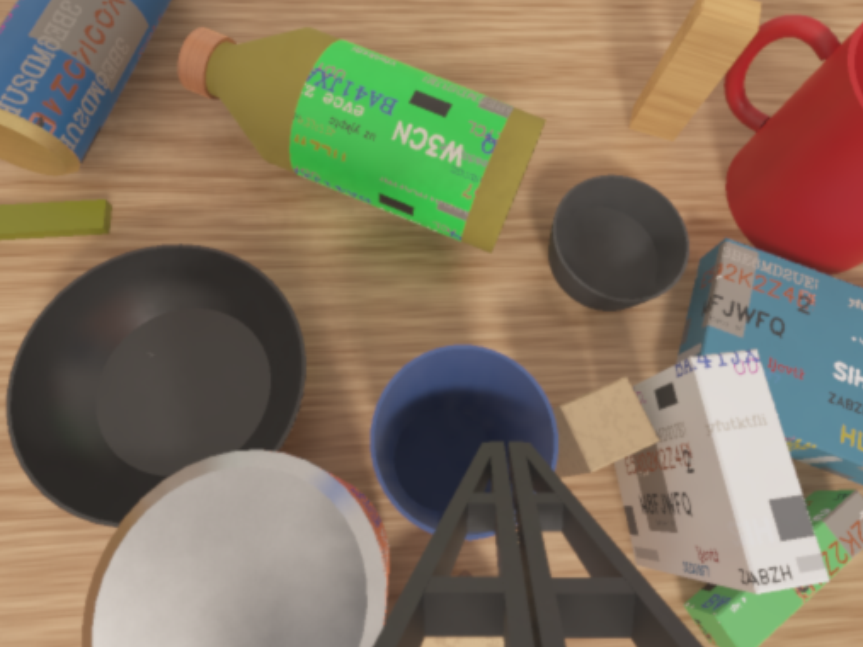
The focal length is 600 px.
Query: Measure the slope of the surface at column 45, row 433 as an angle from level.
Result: Roughly 60 degrees
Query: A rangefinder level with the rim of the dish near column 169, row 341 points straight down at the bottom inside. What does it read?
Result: Roughly 2.9 cm
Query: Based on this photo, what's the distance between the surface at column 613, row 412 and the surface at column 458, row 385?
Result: Roughly 5.9 cm
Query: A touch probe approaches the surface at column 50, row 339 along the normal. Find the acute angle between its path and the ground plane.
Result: Roughly 22 degrees
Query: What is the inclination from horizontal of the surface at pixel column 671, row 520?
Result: Roughly 90 degrees
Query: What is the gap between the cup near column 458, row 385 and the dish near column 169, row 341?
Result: Roughly 3.6 cm
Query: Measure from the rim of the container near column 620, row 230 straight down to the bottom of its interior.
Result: Roughly 2.4 cm
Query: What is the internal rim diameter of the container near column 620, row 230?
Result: Roughly 6.2 cm
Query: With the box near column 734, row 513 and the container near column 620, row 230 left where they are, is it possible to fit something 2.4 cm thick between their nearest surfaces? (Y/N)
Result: Y
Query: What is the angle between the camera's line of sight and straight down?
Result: Roughly 17 degrees
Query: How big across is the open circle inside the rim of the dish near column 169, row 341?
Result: Roughly 10.8 cm
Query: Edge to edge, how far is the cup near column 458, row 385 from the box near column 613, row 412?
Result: Roughly 1.3 cm
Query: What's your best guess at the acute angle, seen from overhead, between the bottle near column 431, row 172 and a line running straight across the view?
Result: Roughly 23 degrees
